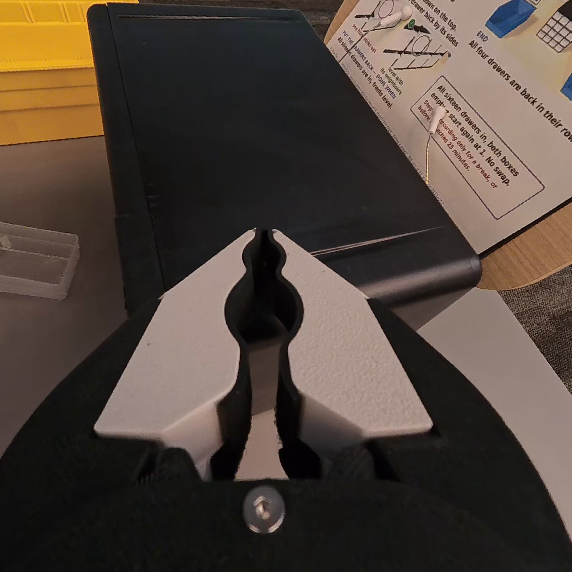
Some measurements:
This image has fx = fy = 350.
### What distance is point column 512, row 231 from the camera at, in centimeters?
24.9 centimeters.

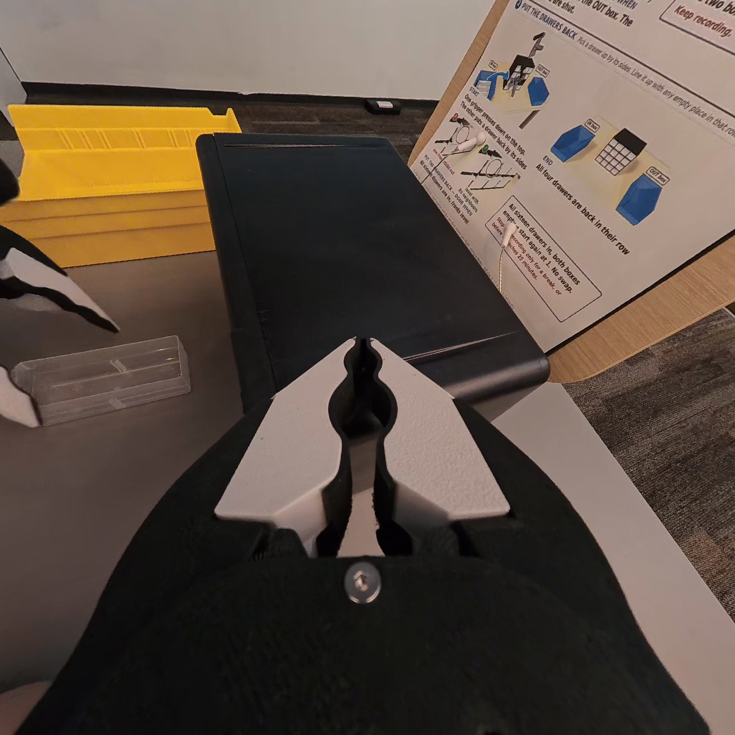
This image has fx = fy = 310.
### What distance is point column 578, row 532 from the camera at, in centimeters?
6.1 centimeters.

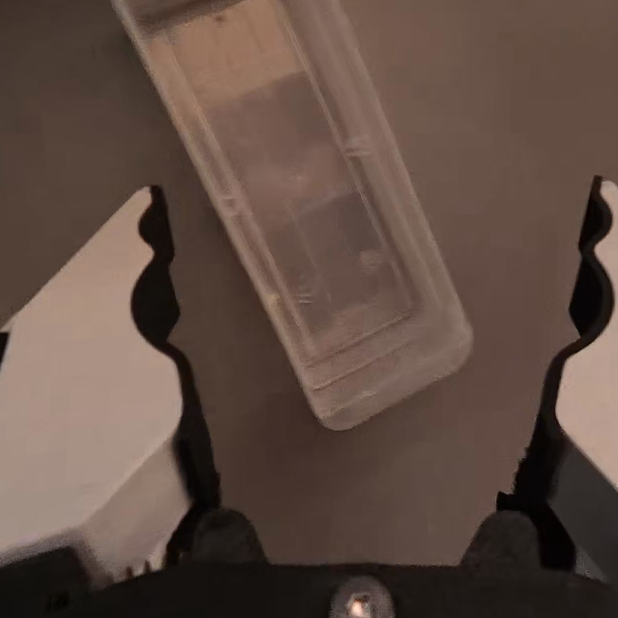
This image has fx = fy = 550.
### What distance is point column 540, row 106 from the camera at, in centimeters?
20.3 centimeters.

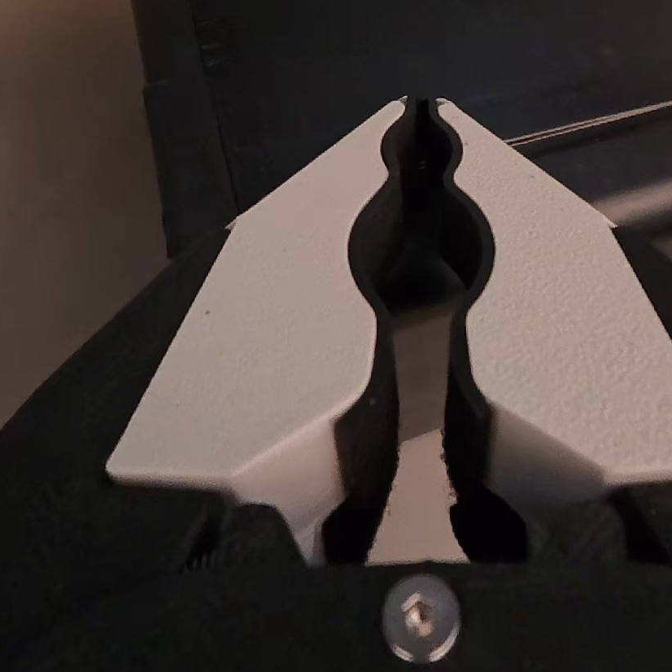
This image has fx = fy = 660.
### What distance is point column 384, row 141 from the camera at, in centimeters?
11.2 centimeters.

